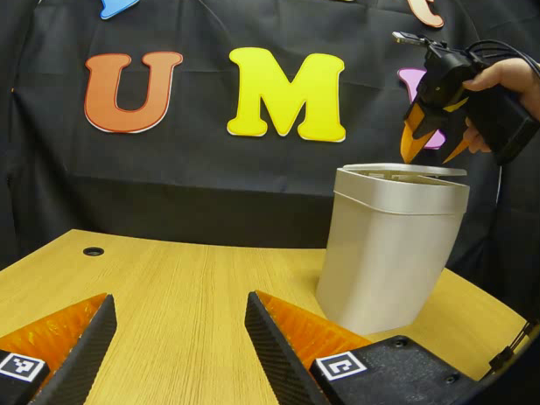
The surface at <220, 83> and the surface at <191, 331> sit about 67 cm from each other.
The distance of the surface at <227, 38> from the surface at <54, 205> is about 76 cm.
The distance of the surface at <64, 182> from the surface at <138, 330> is about 56 cm.
The camera depth at the surface at <191, 331> is 35 cm.
